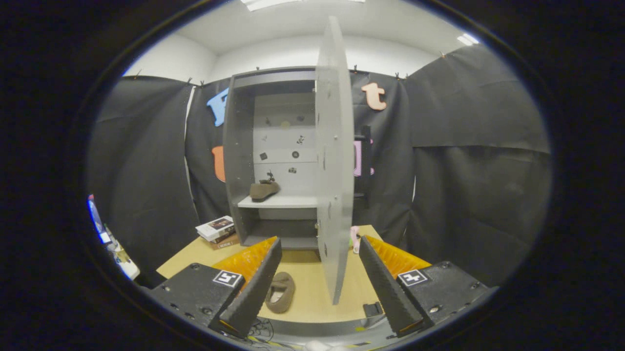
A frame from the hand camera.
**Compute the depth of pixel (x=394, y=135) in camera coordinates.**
Maybe 101.7 cm.

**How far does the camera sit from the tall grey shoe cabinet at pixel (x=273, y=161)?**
Close to 79.2 cm.

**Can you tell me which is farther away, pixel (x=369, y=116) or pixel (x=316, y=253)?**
Pixel (x=369, y=116) lies farther out.

